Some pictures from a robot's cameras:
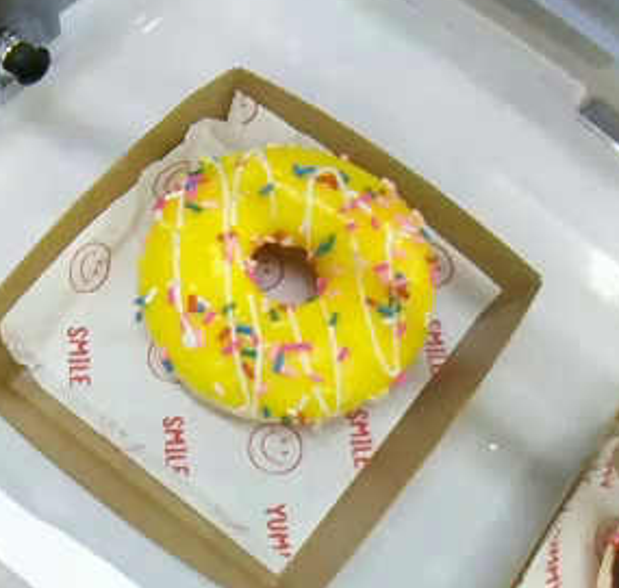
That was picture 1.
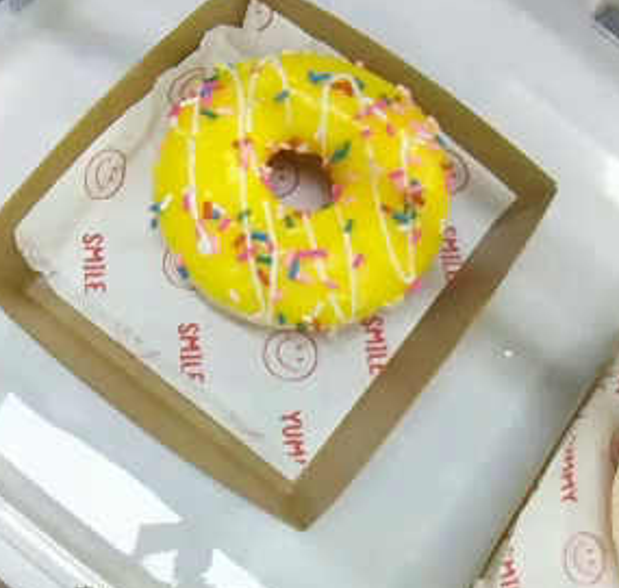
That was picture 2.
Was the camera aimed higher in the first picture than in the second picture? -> Yes.
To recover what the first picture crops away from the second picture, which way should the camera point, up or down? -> Down.
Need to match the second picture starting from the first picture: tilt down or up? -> Down.
